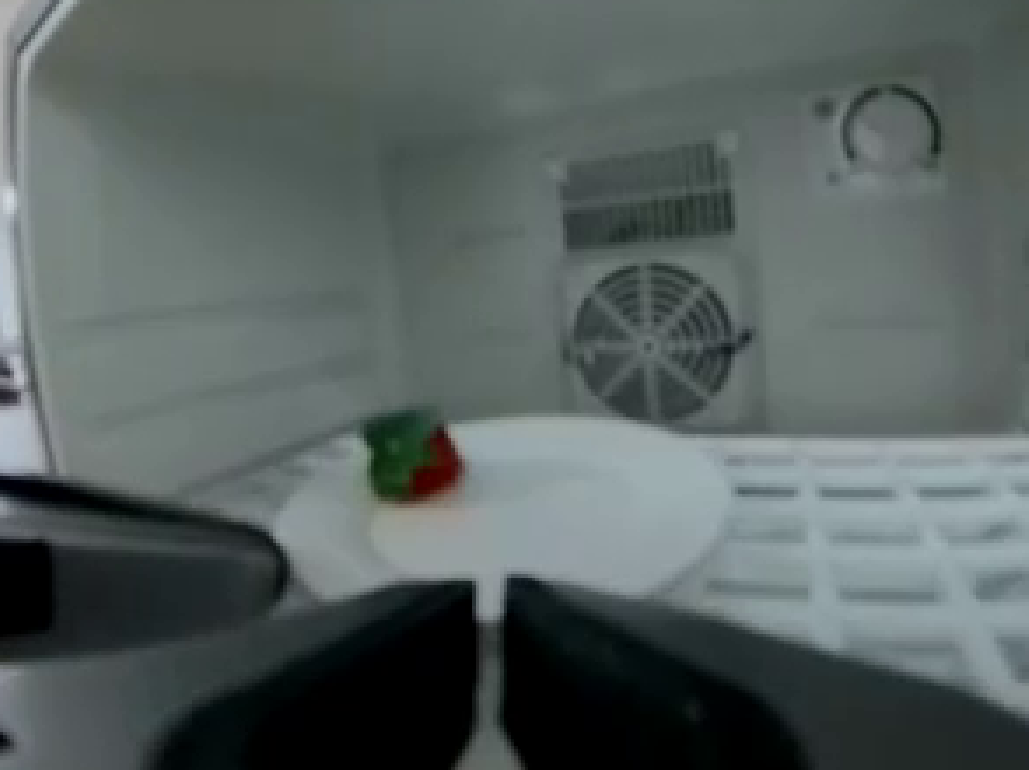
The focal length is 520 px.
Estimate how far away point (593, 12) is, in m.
0.175
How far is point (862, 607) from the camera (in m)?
0.101
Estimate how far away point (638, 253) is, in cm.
26.0
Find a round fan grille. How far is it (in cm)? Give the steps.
Pixel: (656, 330)
Endpoints: (572, 343), (736, 343)
Size in pixels = 736 - 572 = 164 px
True size ≈ 8.3 cm
Depth = focal length · true size / size in pixels = 520 · 8.3 / 164 = 26.3 cm
